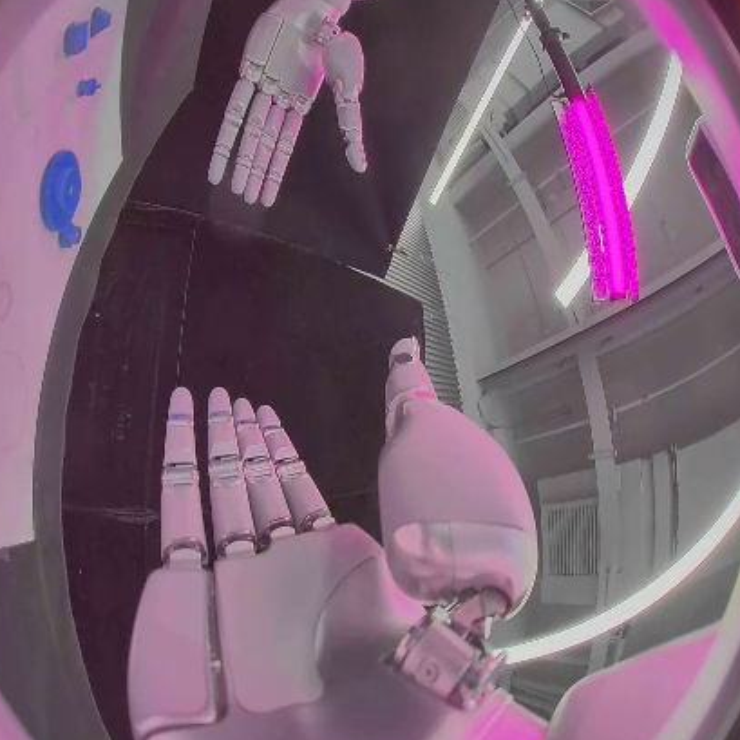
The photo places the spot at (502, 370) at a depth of 2.5 m.
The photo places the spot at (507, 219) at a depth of 2.4 m.
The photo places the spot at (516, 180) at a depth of 1.8 m.
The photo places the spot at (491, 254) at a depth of 2.6 m.
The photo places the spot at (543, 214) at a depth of 1.6 m.
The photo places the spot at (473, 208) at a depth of 2.8 m.
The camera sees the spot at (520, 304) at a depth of 2.3 m.
